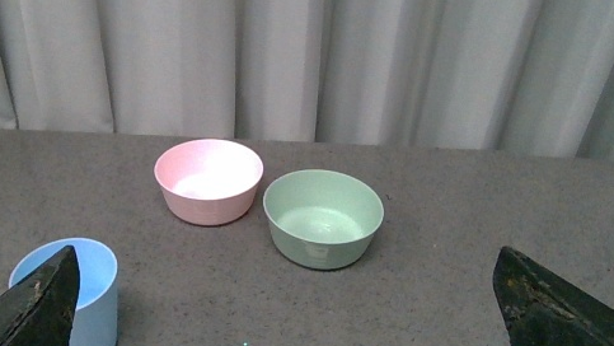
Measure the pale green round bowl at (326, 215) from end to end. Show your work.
Physical size ≈ 11.3 cm
Opposite edges: (268, 219), (382, 219)
Size in pixels = 382 - 268 = 114 px
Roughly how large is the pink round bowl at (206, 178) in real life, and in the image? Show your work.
Physical size ≈ 11.2 cm
Opposite edges: (158, 181), (258, 181)
Size in pixels = 258 - 158 = 100 px
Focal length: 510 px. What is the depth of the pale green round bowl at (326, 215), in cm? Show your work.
Distance from the camera = focal length × physical size / size in pixels = 510 × 11.3 / 114 = 50.6 cm
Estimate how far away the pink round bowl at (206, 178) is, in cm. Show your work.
Distance from the camera = focal length × physical size / size in pixels = 510 × 11.2 / 100 = 57.1 cm
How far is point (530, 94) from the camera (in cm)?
69.1
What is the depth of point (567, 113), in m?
0.66
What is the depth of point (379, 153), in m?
0.69
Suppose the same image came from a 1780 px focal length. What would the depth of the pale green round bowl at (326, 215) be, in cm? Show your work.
Distance from the camera = focal length × physical size / size in pixels = 1780 × 11.3 / 114 = 176.4 cm
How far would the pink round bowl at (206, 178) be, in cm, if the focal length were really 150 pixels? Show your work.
Distance from the camera = focal length × physical size / size in pixels = 150 × 11.2 / 100 = 16.8 cm
